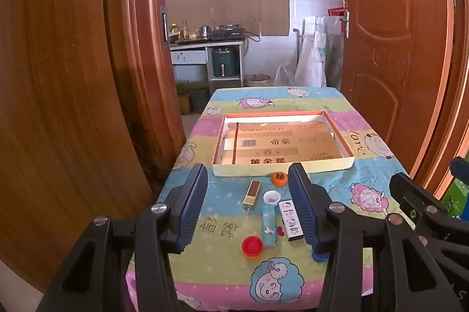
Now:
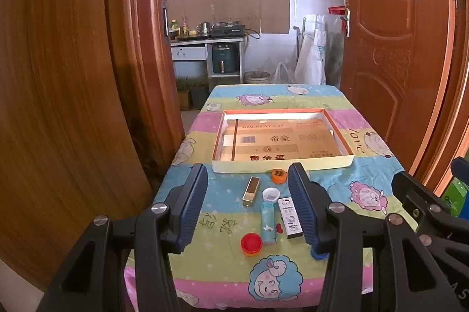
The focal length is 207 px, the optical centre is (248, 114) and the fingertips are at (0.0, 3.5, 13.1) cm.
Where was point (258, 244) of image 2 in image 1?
[259, 247]
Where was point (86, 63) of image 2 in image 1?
[85, 67]
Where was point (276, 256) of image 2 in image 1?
[277, 259]
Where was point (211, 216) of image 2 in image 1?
[212, 220]
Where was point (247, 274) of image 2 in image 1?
[248, 277]
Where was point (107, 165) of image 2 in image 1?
[110, 169]
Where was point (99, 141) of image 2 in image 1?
[103, 146]
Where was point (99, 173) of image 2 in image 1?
[102, 177]
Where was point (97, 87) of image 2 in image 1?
[98, 91]
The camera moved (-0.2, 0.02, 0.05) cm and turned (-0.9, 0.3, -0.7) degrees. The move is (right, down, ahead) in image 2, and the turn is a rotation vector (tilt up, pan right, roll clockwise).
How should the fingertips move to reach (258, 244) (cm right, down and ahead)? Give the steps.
Match in image 1: (259, 247)
Lens distortion: too large to triangulate
Depth by eye ≈ 24.9 cm
Right of the camera ≈ 1.5 cm
Down from the camera ≈ 18.2 cm
Offset = (right, down, depth) - fingertips = (1.5, 18.2, 24.9) - (0.0, 3.5, 13.1) = (1.5, 14.7, 11.8) cm
Between the fingers? no
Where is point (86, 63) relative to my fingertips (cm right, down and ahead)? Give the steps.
Match in image 1: (85, 67)
Lens distortion: too large to triangulate
Depth by eye ≈ 20.0 cm
Right of the camera ≈ -21.0 cm
Down from the camera ≈ -6.6 cm
Offset = (right, down, depth) - fingertips = (-21.0, -6.6, 20.0) - (0.0, 3.5, 13.1) = (-21.0, -10.1, 6.9) cm
Between the fingers? no
